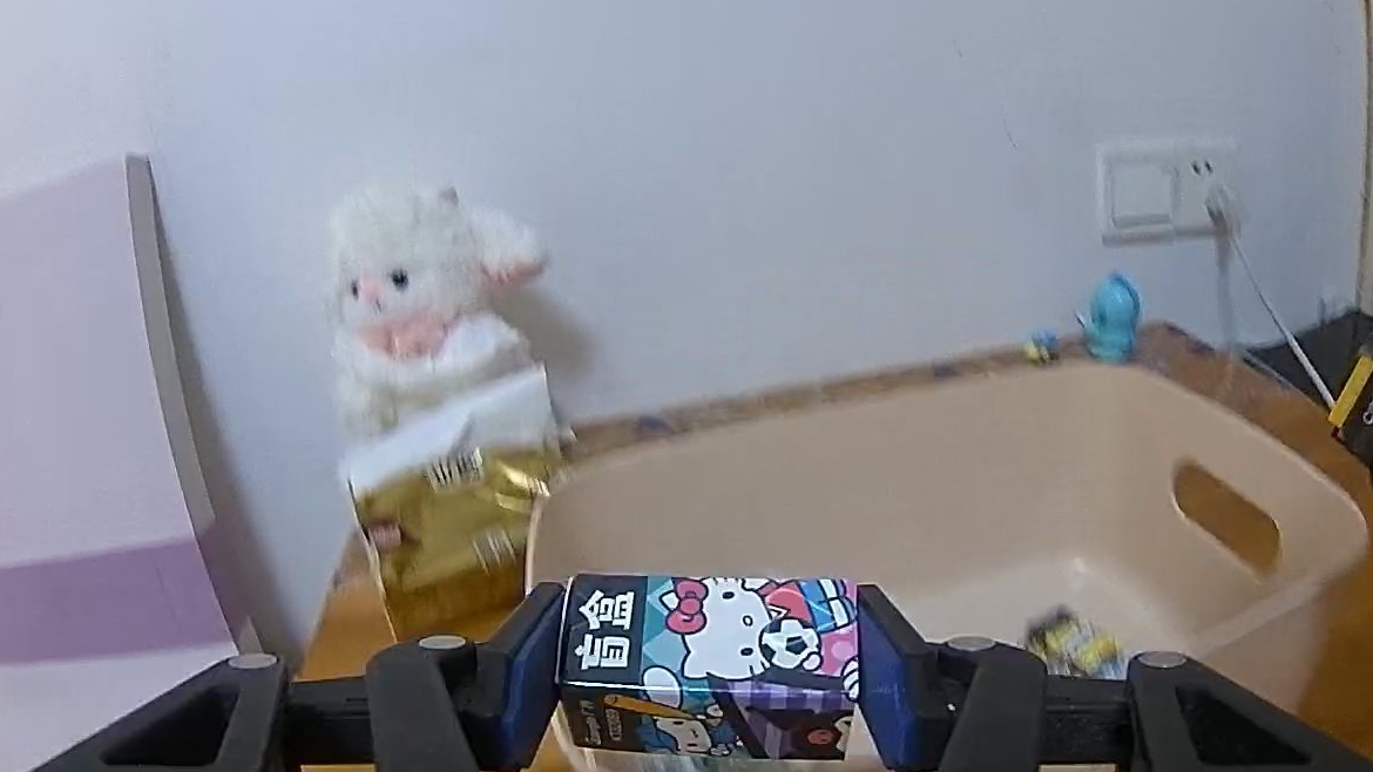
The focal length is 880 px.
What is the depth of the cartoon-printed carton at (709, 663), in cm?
14.3
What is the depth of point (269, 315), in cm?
63.5
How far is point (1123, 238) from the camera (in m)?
0.739
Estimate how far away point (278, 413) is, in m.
0.664
